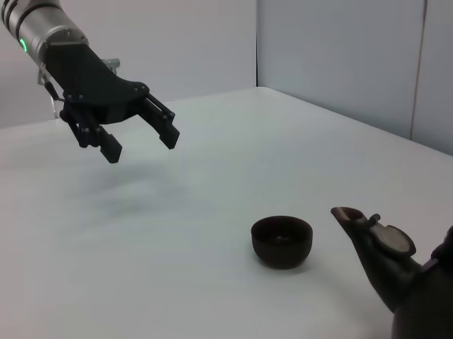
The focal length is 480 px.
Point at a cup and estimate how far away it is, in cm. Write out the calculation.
Location: (282, 240)
Edge pixels: (251, 242), (311, 242)
Size in the image = 311 - 251 = 60 px
Actual size ≈ 4.8 cm
Depth = focal length * actual size / size in the image = 480 * 4.8 / 60 = 38.4 cm
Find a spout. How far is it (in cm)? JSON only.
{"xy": [366, 241], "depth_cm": 29.9}
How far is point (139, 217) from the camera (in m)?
0.50
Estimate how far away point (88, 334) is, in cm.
34.1
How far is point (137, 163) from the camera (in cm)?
63.2
